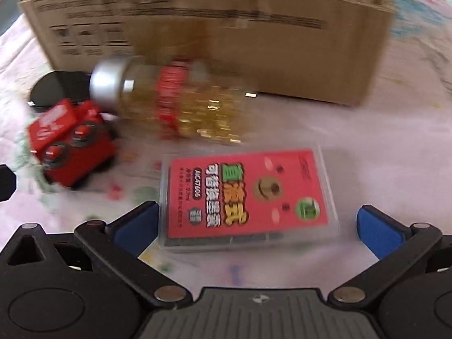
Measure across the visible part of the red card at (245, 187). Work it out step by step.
Actual size ≈ 4.7 cm
Edges: (243, 151), (249, 243)
Size in pixels = √((249 − 243)² + (243 − 151)²) = 92 px
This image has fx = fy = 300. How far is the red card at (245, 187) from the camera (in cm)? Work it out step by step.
Distance from the camera = focal length × actual size / size in pixels = 300 × 4.7 / 92 = 15.3 cm
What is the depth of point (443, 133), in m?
0.18
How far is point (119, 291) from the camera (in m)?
0.05
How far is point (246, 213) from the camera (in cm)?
14.1
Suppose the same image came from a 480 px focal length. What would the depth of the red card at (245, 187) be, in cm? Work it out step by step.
Distance from the camera = focal length × actual size / size in pixels = 480 × 4.7 / 92 = 24.5 cm
